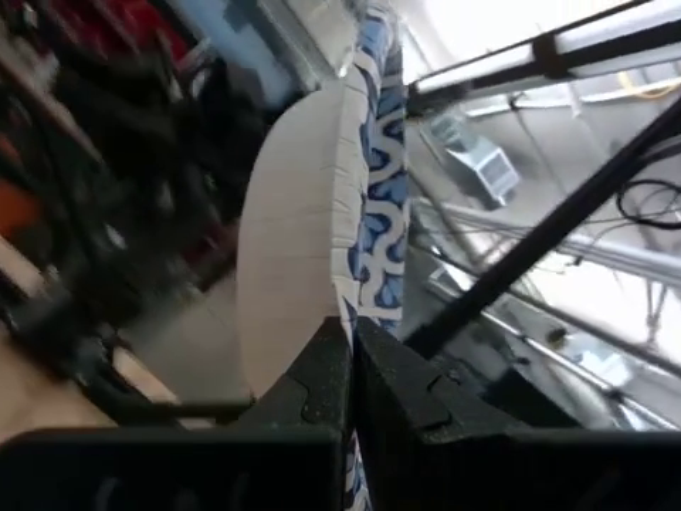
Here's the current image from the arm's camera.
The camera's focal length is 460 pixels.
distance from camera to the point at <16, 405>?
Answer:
0.47 m.
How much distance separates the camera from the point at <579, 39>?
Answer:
1.93 m.
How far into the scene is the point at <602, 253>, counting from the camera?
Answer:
2.85 m.
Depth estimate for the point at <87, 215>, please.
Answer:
2.27 m.
